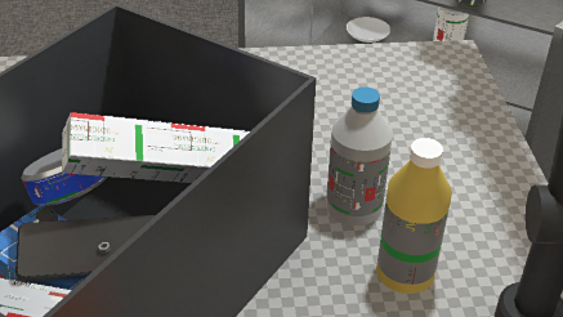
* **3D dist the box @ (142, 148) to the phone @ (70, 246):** 0.11 m
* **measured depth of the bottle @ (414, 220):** 0.81 m
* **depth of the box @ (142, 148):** 0.77 m
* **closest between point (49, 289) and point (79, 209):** point (49, 289)
